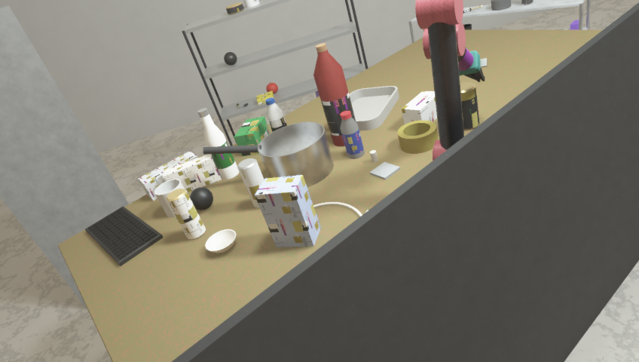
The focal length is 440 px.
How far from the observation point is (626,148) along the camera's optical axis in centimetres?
136.4

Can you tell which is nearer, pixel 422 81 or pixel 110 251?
pixel 110 251

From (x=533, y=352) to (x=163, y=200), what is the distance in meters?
1.176

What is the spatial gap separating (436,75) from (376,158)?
398mm

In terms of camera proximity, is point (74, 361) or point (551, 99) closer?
point (551, 99)

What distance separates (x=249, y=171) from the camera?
115.5cm

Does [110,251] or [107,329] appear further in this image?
[110,251]

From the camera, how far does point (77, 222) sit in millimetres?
2347

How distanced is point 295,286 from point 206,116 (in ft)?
2.694

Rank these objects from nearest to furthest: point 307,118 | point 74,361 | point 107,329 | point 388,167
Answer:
point 107,329
point 388,167
point 307,118
point 74,361

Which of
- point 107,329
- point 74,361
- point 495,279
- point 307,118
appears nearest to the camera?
point 107,329

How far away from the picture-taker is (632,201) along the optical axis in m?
1.536

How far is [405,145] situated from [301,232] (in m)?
0.428

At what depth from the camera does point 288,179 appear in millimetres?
991

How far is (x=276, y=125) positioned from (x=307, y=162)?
0.318 meters

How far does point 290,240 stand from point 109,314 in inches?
17.43

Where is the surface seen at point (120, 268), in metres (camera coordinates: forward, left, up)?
(1.160, 0.521, -0.227)

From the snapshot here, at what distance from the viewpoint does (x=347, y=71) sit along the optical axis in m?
2.461

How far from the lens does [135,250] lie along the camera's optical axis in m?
1.188

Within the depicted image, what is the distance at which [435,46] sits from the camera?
864mm

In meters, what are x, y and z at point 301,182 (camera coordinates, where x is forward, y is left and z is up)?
(0.978, 0.041, -0.004)

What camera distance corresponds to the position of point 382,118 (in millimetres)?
1454

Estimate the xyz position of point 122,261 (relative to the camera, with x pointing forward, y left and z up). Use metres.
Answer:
(1.164, 0.517, -0.210)
